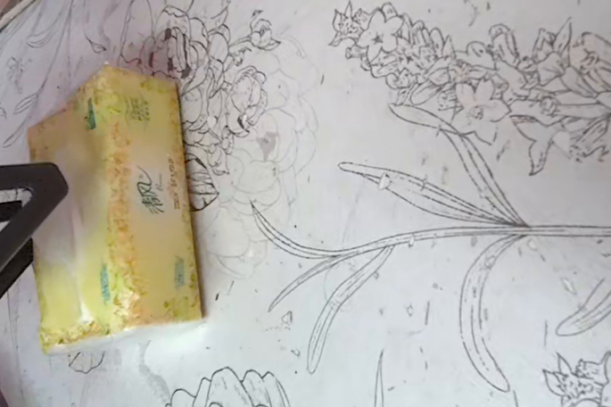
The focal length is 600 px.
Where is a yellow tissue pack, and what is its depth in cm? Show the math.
Location: (115, 245)
Edge pixels: (93, 77), (121, 330)
Apparent size = √((121 - 93)² + (330 - 77)²) = 255 px
Actual size ≈ 11.8 cm
Depth = focal length × actual size / apparent size = 600 × 11.8 / 255 = 27.8 cm
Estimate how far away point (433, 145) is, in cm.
22.4
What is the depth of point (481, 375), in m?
0.21
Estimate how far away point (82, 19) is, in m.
0.41
